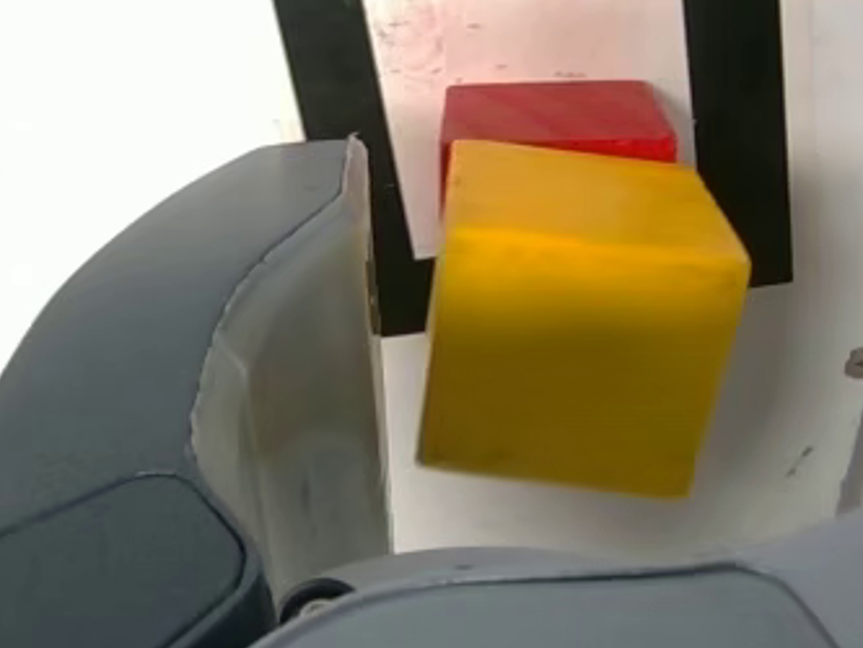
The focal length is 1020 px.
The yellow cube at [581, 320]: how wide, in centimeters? 4.0 centimeters.
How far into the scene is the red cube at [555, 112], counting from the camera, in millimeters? 186 millimeters.
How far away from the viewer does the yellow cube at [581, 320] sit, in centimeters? 13.6 centimeters.
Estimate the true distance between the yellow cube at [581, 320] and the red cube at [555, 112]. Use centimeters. 6.1 centimeters.
